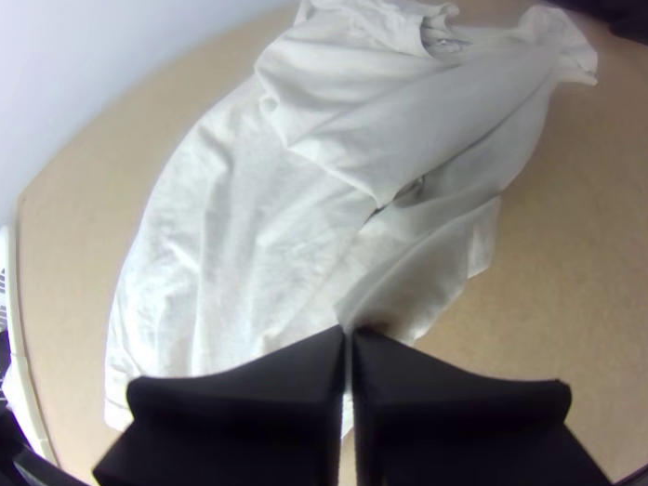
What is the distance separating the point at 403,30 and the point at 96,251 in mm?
376

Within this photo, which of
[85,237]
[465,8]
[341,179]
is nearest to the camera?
[341,179]

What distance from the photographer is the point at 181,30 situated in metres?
0.410

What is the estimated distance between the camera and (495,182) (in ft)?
0.734

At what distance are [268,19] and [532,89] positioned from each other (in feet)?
1.175

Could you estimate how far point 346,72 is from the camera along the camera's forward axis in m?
0.261

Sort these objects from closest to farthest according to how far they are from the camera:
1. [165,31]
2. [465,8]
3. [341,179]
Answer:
[341,179]
[465,8]
[165,31]

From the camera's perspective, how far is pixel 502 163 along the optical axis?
0.742 feet

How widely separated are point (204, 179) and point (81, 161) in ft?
0.816

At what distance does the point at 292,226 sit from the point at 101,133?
13.22 inches

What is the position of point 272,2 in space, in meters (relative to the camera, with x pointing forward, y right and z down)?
(0.445, -0.099, -0.425)

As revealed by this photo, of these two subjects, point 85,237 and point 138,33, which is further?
point 138,33

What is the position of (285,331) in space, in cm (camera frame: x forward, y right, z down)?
(19.7, -2.5, 5.6)

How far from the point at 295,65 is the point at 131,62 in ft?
1.179

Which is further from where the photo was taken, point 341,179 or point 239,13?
point 239,13

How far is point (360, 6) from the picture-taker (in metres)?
0.272

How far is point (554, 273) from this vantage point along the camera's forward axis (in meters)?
0.198

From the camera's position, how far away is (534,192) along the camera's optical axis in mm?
224

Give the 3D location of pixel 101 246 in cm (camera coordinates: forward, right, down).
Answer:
(26.9, -22.6, 0.2)

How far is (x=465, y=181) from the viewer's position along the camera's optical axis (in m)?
0.224

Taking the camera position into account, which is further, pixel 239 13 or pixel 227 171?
pixel 239 13

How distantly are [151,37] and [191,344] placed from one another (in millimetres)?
486

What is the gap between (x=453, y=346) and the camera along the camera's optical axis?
0.635 feet
